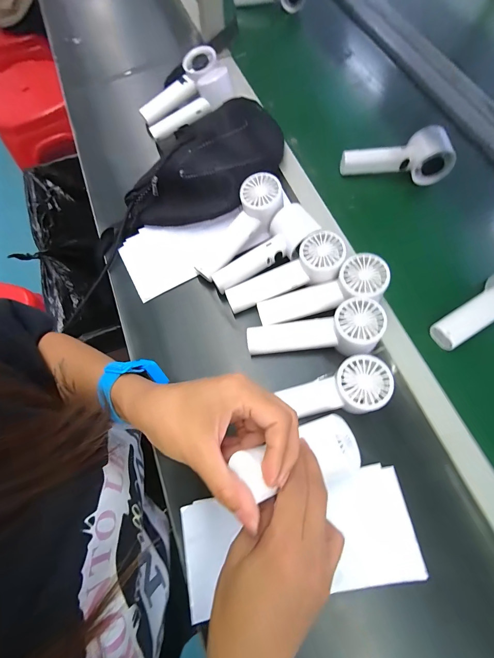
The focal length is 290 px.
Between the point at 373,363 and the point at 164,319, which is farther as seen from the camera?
the point at 164,319

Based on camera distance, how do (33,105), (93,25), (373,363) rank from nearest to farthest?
1. (373,363)
2. (93,25)
3. (33,105)

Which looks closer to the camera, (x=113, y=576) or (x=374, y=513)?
(x=113, y=576)

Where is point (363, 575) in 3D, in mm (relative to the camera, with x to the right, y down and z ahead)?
(113, 239, 286)

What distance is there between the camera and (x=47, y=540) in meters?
0.169

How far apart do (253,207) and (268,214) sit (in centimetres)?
2.3

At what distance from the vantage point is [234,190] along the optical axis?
1.386 feet

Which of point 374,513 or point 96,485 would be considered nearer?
point 96,485

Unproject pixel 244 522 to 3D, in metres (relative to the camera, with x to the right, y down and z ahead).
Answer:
(-0.001, 0.116, 0.177)

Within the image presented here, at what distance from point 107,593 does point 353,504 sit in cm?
23.3

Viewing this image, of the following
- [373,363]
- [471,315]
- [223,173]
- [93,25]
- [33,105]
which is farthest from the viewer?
[33,105]

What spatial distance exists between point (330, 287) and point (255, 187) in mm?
164

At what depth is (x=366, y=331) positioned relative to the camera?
31.4 centimetres

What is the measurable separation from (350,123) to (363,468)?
2.557ft

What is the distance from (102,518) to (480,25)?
1.288 meters

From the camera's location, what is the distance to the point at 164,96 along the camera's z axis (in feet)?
1.701

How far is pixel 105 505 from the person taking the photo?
8.19 inches

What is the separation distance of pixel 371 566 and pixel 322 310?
10.45 inches

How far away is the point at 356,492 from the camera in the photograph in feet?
1.022

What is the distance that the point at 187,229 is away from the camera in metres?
0.440

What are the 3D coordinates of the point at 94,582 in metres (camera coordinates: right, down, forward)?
(-0.098, 0.164, 0.190)

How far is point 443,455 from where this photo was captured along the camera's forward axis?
1.059ft

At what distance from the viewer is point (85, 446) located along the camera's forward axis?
20.9 centimetres
